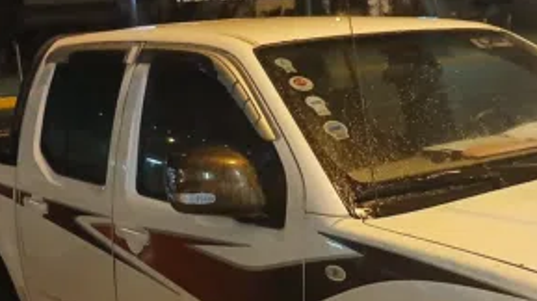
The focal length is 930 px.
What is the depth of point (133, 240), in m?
3.095
